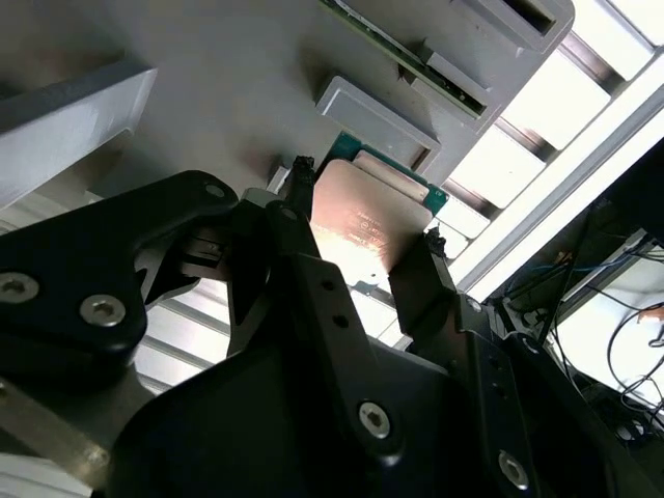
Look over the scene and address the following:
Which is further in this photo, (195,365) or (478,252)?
(195,365)

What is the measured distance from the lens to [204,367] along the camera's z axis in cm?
29.5

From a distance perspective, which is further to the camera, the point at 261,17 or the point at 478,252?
the point at 478,252

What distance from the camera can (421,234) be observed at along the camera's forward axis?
0.480 ft

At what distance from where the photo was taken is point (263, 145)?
0.20m

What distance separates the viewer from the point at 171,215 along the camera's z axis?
92 mm

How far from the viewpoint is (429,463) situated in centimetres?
6.6

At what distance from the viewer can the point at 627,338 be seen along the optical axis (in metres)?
1.25

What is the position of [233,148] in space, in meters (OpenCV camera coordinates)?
(-0.047, -0.048, 0.199)

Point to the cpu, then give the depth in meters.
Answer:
[365,209], 0.141 meters

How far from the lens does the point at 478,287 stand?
25.2cm

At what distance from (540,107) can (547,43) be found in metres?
0.05

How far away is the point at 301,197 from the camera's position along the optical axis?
12.4 cm

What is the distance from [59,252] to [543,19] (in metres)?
0.17

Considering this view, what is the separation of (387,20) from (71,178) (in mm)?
172

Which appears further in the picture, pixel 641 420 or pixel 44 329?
pixel 641 420

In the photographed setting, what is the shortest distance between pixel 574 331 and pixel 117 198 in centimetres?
141.1

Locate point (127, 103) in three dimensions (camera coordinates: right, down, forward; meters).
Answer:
(-0.087, -0.062, 0.175)
